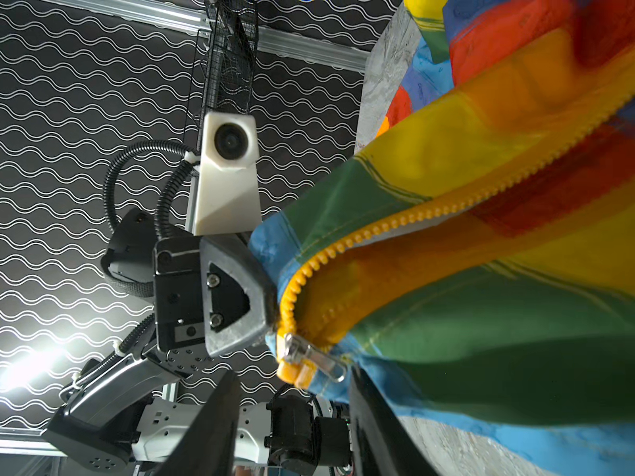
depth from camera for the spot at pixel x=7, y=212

Roughly 0.569 meters.

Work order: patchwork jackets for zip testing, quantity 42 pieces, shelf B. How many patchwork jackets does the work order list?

42 pieces

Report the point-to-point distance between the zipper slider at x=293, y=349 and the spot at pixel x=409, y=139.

Roughly 0.098 meters.

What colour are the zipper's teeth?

The zipper's teeth are yellow-orange.

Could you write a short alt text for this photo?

A robot arm grips the edge of a colourful patchwork garment with a chunky zipper.

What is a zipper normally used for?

Fastening two edges of fabric together

